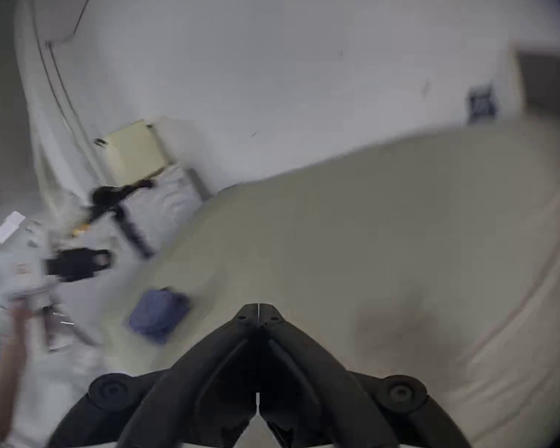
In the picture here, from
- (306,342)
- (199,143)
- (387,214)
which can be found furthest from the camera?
(199,143)

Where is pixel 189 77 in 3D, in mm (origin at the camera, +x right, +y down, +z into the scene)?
(-574, -960, 1061)

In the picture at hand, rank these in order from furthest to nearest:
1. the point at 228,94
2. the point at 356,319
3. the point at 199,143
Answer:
the point at 199,143 > the point at 228,94 > the point at 356,319

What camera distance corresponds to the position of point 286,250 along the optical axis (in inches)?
22.82

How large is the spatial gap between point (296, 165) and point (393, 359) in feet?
3.574

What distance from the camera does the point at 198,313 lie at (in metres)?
0.468

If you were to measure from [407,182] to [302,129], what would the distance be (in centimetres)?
63.3

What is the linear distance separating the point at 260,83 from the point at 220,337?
121.3 cm

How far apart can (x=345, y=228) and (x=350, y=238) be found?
0.051 m

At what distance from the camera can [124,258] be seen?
971 millimetres

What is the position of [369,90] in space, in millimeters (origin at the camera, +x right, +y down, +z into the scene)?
(451, -637, 821)

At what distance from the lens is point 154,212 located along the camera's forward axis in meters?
1.185

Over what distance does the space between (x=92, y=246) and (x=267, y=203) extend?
961 mm

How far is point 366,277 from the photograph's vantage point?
1.330ft

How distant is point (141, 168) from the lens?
4.248 feet

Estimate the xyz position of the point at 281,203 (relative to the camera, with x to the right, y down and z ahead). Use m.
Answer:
(0.006, -0.090, 0.897)

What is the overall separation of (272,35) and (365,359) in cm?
130.3

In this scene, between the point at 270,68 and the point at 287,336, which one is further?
the point at 270,68

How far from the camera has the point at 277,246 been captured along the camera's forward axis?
0.614 m

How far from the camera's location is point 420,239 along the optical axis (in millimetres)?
422

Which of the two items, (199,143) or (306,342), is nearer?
(306,342)

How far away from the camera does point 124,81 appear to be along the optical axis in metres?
1.207

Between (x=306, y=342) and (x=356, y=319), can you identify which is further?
(x=356, y=319)
